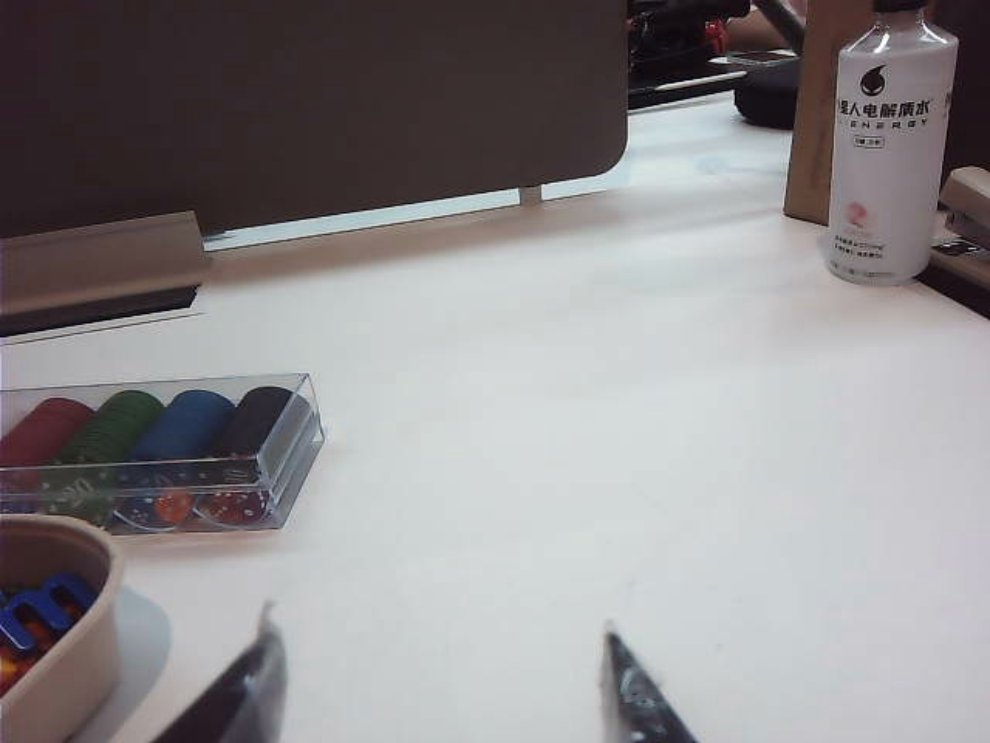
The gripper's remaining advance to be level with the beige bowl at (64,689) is 0.078 m.
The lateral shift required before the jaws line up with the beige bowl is 0.138 m to the left.
